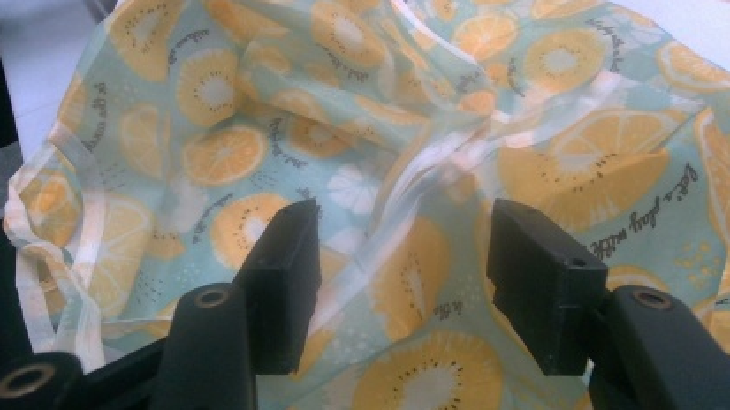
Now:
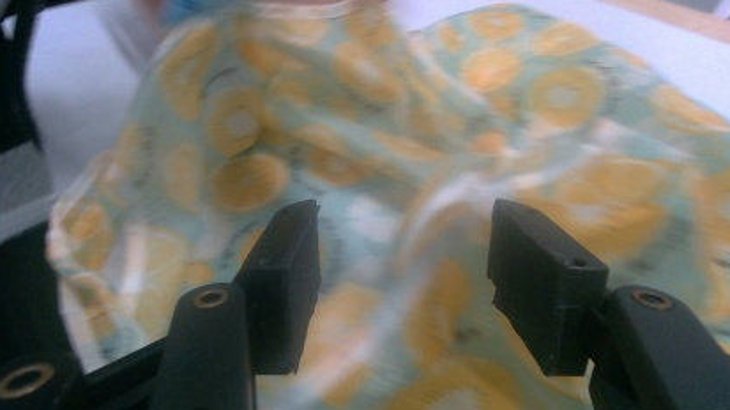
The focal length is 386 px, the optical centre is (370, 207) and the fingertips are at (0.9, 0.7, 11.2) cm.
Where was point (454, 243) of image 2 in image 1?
[435, 208]
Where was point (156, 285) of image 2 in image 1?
[114, 255]
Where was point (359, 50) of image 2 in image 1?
[341, 9]
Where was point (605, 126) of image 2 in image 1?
[605, 78]
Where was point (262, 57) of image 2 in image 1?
[237, 19]
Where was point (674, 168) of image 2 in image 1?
[680, 117]
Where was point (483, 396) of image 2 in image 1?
[464, 373]
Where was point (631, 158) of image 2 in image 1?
[633, 109]
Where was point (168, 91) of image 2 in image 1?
[123, 45]
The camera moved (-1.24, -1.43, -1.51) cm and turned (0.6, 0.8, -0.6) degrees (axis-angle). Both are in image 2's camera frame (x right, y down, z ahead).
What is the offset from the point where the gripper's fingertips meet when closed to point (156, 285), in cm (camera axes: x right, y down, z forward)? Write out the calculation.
Same point in image 1: (114, 255)
Lens distortion: small
Corrected for the turn = (114, 255) rotated by (-0.6, -0.8, 0.6) degrees = (105, 257)
Parallax in x = 105 - 156 = -51 px
Pixels from centre = 105 - 370 = -265 px
Depth = (focal length * move right - pixels from centre * move ahead) / parallax = (386 * (-1.24) - (-265) * (-1.51)) / (-51) = (-478.64 - 400.15) / (-51) = -878.79 / (-51) = 17.2 cm
Right of the camera = (x - centre x) * depth / focal length = (156 - 370) * 17.2 / 386 = -9.5 cm
Down from the camera = (y - centre y) * depth / focal length = (285 - 207) * 17.2 / 386 = 3.5 cm
Offset = (right, down, depth) - fingertips = (-9.5, 3.5, 17.2) - (0.9, 0.7, 11.2) = (-10.4, 2.8, 6.0) cm
If I closed now, would that point be between the fingertips? no
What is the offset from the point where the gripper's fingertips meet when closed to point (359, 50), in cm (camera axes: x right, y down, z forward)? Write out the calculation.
Same point in image 1: (341, 9)
Lens distortion: small
Corrected for the turn = (341, 9) rotated by (-0.6, -0.8, 0.6) degrees = (338, 14)
Parallax in y = 14 - 50 = -36 px
Pixels from centre = 14 - 207 = -193 px
Depth = (focal length * move down - pixels from centre * move ahead) / parallax = (386 * (-1.43) - (-193) * (-1.51)) / (-36) = (-551.98 - 291.43) / (-36) = -843.41 / (-36) = 23.4 cm
Right of the camera = (x - centre x) * depth / focal length = (359 - 370) * 23.4 / 386 = -0.7 cm
Down from the camera = (y - centre y) * depth / focal length = (50 - 207) * 23.4 / 386 = -9.5 cm
Offset = (right, down, depth) - fingertips = (-0.7, -9.5, 23.4) - (0.9, 0.7, 11.2) = (-1.6, -10.2, 12.2) cm
If I closed now, would that point be between the fingertips? no
